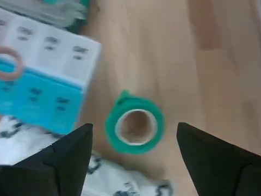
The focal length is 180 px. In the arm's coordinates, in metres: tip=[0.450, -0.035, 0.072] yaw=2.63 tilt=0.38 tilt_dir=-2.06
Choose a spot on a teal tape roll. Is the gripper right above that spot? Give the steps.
Teal tape roll: pixel (134, 126)
Going straight down, the gripper lands at: (128, 117)
Gap right in the picture ≈ 0.005 m
Gap up in the picture ≈ -0.010 m
Picture right, in the arm's axes = (cos(yaw), sin(yaw)) = (cos(2.63), sin(2.63)) = (-0.872, 0.490)
Picture up, in the arm's axes = (-sin(yaw), cos(yaw)) = (-0.490, -0.872)
Move = gap right · picture right + gap up · picture up = 0.005 · (-0.872, 0.490) + (-0.010) · (-0.490, -0.872) = (0.001, 0.011) m
New position = tip + move = (0.450, -0.035) + (0.001, 0.011) = (0.451, -0.024) m
Length of the move = √(0.001² + 0.011²) = 0.011 m
Lined up (within 0.02 m)? 0.011 < 0.02, so yes
